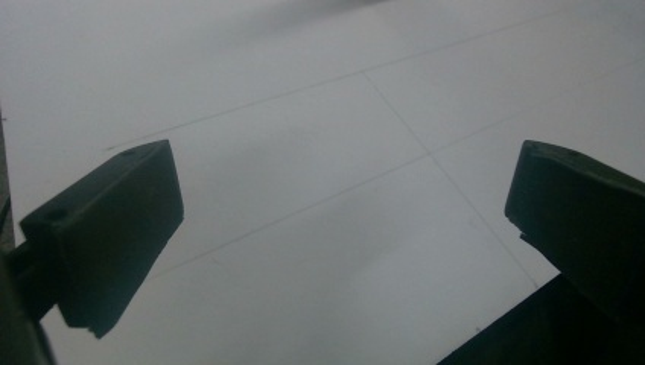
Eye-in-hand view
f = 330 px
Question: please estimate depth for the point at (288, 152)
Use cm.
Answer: Depth: 22.6 cm.

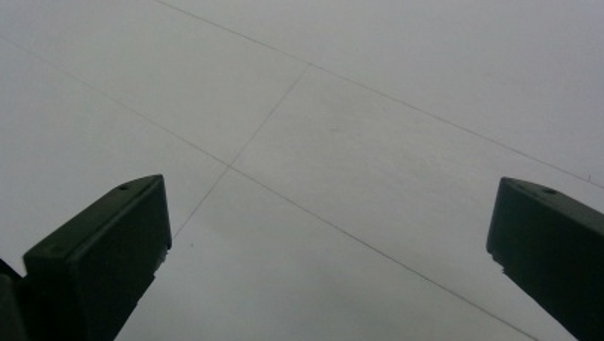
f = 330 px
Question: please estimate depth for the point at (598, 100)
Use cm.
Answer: Depth: 20.3 cm.

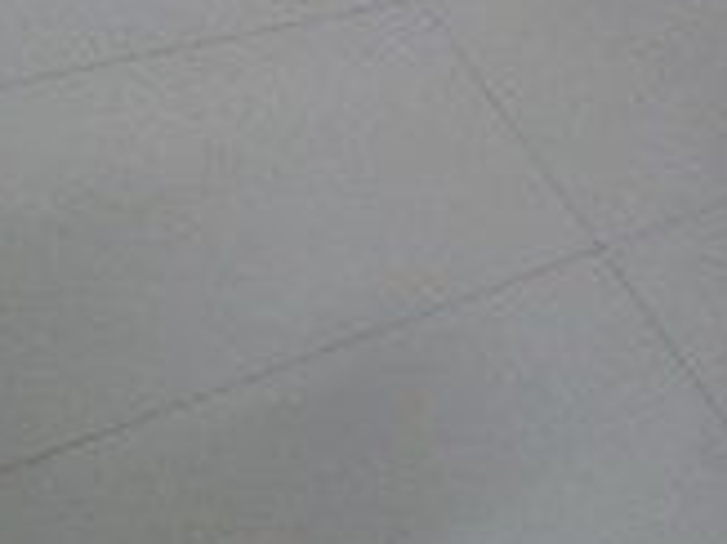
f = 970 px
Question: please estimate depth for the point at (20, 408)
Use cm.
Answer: Depth: 18.7 cm.

